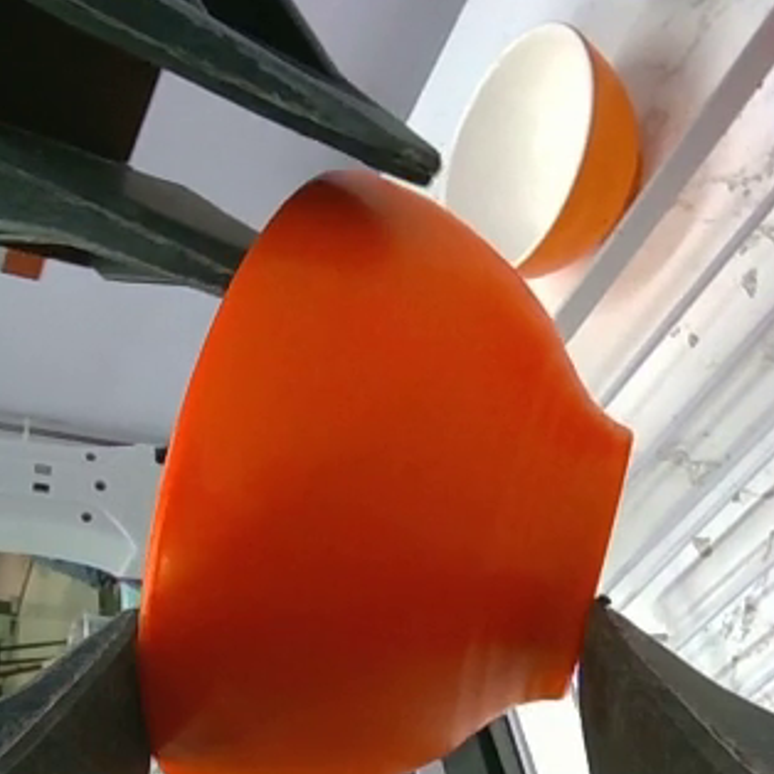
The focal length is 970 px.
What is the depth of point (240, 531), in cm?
12.3
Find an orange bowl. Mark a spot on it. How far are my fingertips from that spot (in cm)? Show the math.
Where the fingertips would meet: pixel (370, 632), depth ≈ 14.9 cm
Orange bowl: pixel (395, 472), depth ≈ 12.7 cm
Ahead = object depth - fingertip depth = 12.7 - 14.9 = -2.2 cm
Right of the fingertips ≈ 0.4 cm
Down from the fingertips ≈ -2.4 cm
Total distance = √(ahead² + right² + down²) = √((-2.2)² + 0.4² + (-2.4)²) = 3.3 cm
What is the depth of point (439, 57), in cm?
63.8
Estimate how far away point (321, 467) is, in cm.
12.4
